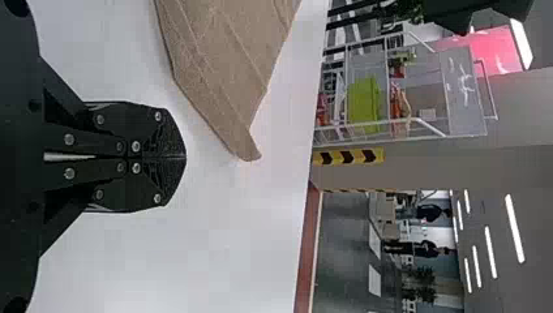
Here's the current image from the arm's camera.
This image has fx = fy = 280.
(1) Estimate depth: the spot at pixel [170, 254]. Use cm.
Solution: 30.5 cm.
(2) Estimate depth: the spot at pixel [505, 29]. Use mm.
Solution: About 2478 mm from the camera.
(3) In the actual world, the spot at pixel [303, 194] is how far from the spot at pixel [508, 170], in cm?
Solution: About 236.5 cm.
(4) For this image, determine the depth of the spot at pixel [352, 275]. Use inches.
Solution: About 184.4 in.
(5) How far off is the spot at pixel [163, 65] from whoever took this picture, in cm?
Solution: Roughly 31.5 cm from the viewpoint.
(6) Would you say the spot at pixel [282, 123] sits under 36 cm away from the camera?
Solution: nope
